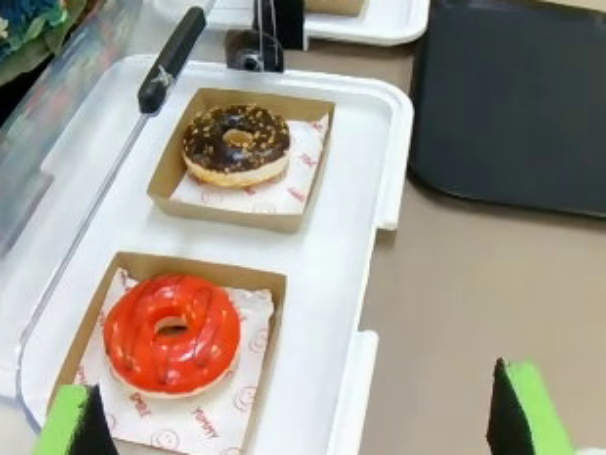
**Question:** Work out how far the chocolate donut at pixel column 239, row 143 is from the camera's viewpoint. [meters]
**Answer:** 0.60m.

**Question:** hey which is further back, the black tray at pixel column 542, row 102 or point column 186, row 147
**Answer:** The black tray at pixel column 542, row 102.

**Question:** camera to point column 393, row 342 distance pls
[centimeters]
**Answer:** 50cm.

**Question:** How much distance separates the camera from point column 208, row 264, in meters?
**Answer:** 0.50m.

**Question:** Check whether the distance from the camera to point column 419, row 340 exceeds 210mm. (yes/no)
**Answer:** Yes.

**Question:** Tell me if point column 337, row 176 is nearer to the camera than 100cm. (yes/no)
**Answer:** Yes.

